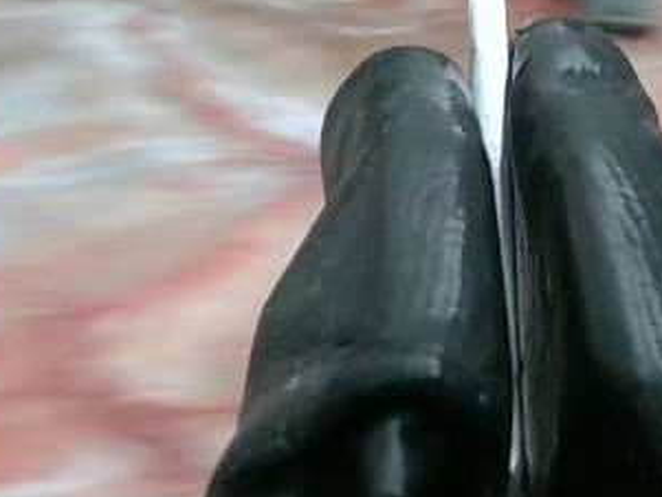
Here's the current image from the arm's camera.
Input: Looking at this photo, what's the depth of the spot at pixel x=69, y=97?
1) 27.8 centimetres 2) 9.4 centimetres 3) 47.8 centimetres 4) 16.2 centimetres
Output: 3
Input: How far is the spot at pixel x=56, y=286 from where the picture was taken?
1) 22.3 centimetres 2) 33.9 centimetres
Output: 2
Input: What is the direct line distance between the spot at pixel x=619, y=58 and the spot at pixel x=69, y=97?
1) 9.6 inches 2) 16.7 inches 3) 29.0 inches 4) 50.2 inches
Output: 2
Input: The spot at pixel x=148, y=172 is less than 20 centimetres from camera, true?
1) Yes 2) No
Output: 2
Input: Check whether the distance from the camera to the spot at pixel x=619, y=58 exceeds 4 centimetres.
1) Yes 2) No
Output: 1
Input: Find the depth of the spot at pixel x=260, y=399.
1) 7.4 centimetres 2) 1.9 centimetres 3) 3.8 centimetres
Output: 1
